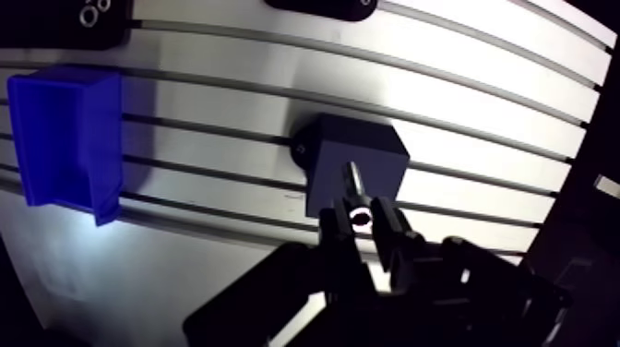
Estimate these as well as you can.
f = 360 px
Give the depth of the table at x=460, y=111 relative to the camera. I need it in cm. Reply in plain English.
Somewhere near 32.8 cm.
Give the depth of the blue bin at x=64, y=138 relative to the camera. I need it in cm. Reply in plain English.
Somewhere near 34.6 cm.
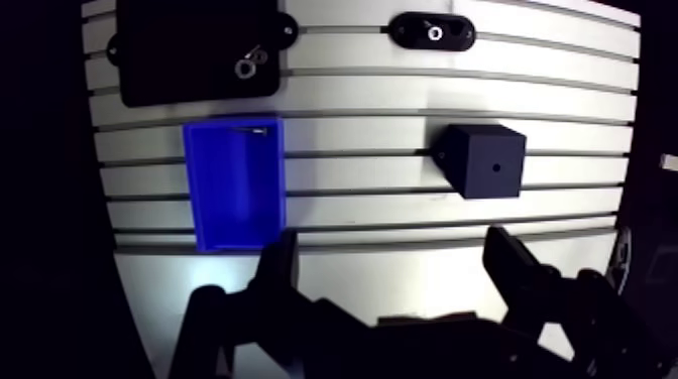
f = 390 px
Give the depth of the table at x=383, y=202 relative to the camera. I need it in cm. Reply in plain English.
Somewhere near 49.4 cm.
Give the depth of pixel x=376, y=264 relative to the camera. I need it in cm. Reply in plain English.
Somewhere near 51.3 cm.
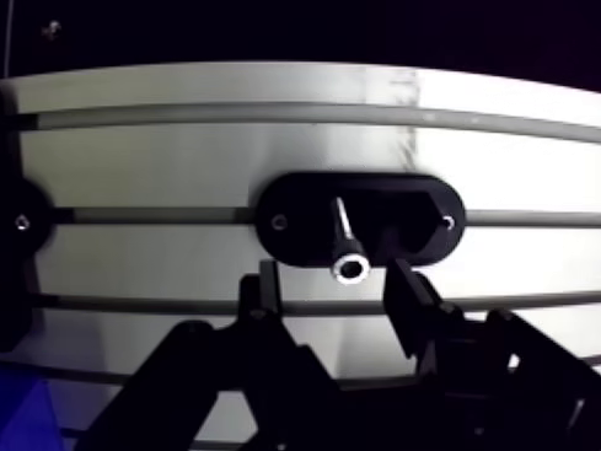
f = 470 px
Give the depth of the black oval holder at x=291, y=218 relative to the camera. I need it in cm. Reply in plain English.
Somewhere near 21.9 cm.
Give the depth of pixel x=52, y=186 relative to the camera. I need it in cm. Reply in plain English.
Somewhere near 21.6 cm.
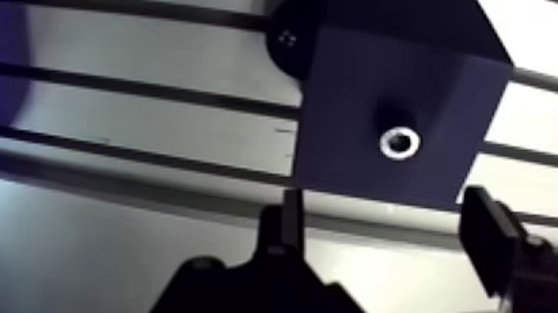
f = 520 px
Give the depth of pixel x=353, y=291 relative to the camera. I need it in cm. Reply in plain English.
Somewhere near 36.7 cm.
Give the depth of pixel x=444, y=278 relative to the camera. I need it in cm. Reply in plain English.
Somewhere near 35.0 cm.
